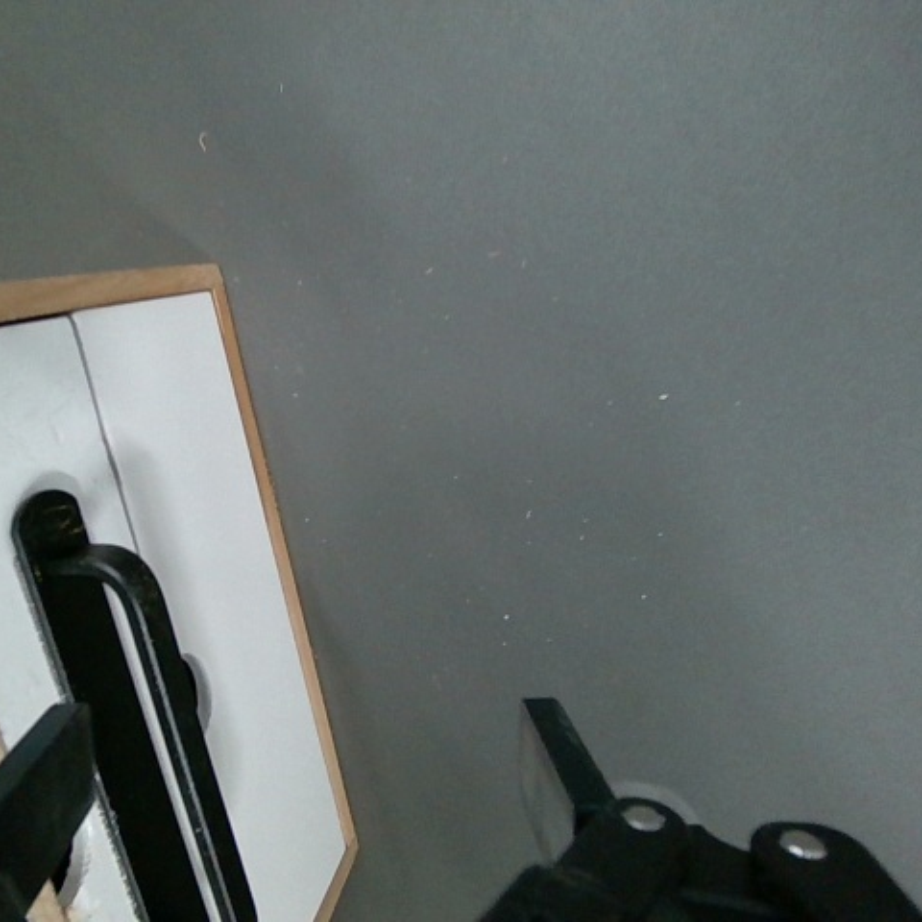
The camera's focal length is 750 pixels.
Prompt: Along the gripper's pointing direction, would the black handle at 129,730 lie beyond a 0.1 m advance?
Response: No.

Prompt: left or right to line up w/ the black handle at 129,730? Use a full sentence.
Response: To line up with the black handle at 129,730, the gripper must shift left.

